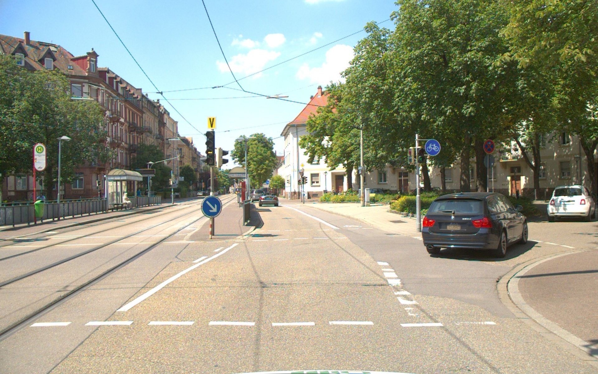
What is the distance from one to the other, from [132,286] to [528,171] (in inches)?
2049

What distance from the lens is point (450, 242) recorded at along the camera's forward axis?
10.8 m

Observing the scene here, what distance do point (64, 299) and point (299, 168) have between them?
6506 centimetres

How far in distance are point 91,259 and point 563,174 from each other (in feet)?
159

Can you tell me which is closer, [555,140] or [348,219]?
[348,219]

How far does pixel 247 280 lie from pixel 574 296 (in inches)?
199

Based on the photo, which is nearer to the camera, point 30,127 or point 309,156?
point 30,127

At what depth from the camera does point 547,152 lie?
5054 cm

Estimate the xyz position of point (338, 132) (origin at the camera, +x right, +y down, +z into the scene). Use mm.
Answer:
(4186, -6032, 61655)

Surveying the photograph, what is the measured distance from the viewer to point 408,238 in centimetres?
1628

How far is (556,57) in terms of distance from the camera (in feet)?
41.8

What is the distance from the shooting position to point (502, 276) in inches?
362

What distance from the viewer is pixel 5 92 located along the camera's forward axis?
4242 cm

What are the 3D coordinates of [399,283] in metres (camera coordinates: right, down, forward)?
(1.62, 1.60, 8.52)

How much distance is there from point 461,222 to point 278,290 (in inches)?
192

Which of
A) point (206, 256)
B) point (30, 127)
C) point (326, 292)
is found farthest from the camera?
point (30, 127)

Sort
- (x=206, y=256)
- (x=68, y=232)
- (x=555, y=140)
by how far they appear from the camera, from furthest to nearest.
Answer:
1. (x=555, y=140)
2. (x=68, y=232)
3. (x=206, y=256)

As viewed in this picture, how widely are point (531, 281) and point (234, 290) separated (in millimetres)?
4945

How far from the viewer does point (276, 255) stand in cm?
1213

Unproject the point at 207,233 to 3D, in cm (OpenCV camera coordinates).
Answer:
(-336, 164, 1760)

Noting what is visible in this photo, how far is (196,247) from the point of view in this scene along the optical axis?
13726 millimetres

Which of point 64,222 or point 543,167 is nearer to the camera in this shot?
point 64,222

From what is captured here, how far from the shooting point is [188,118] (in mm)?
16513
